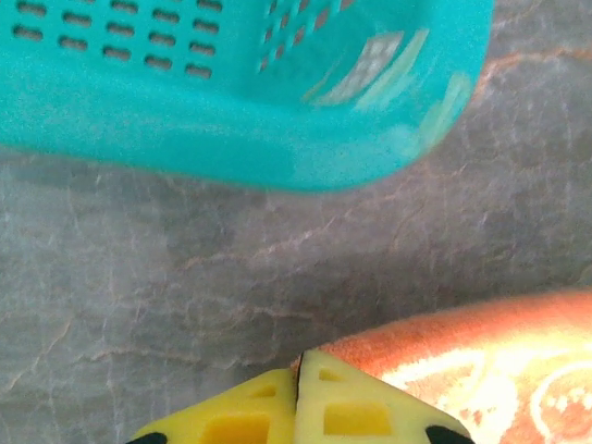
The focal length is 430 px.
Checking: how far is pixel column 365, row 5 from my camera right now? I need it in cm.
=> ~9.4 centimeters
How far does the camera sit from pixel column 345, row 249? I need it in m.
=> ~0.181 meters
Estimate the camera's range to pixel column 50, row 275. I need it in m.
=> ~0.155 meters
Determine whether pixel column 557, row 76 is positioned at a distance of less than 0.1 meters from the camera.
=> No
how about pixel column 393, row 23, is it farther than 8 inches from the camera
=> No
